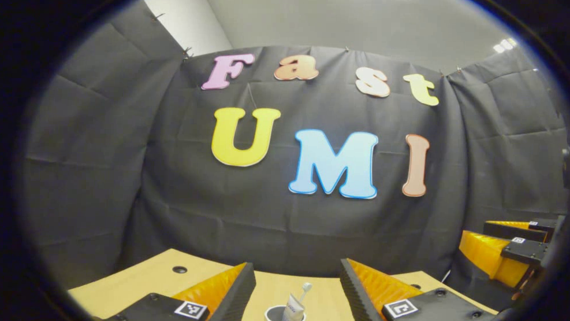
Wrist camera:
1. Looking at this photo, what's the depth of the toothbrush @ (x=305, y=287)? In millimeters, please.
307 millimeters or so.
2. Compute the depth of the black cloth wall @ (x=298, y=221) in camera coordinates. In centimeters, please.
Around 76.5 centimeters.
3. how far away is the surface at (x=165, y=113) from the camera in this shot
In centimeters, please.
About 98.3 centimeters.
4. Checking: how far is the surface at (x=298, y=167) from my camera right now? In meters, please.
Roughly 0.837 meters from the viewpoint.
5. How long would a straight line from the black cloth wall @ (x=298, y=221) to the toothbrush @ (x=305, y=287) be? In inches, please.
It comes to 18.1 inches.
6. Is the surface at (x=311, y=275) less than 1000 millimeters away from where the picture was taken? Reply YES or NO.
YES
